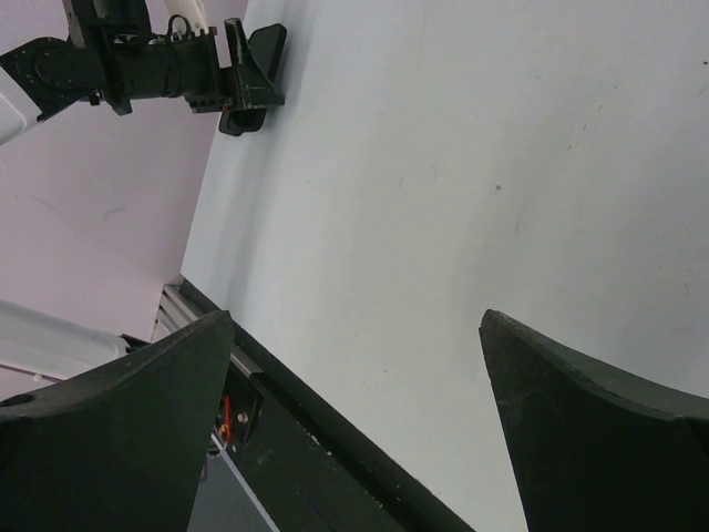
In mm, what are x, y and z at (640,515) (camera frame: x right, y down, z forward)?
(45, 40, 69)

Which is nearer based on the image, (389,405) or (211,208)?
(389,405)

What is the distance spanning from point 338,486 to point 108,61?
0.486 m

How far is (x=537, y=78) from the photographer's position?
1.073 ft

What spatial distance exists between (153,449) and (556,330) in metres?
0.269

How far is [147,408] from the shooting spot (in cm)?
9.1

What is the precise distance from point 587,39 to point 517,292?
186mm

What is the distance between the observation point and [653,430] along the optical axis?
6.2cm

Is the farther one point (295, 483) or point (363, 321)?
point (295, 483)

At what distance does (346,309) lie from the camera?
451 millimetres

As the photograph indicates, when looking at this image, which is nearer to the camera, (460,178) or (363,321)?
(460,178)

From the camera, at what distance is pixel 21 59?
0.388 meters

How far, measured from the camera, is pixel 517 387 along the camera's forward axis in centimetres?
11.6

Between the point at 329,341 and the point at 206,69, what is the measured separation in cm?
35.2

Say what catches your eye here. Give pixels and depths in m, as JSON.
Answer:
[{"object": "pale table", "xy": [465, 166], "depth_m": 0.364}]

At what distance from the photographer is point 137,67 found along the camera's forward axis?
461 mm

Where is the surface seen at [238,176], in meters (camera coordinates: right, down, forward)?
(-0.187, -0.142, 0.669)

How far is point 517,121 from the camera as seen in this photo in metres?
0.335
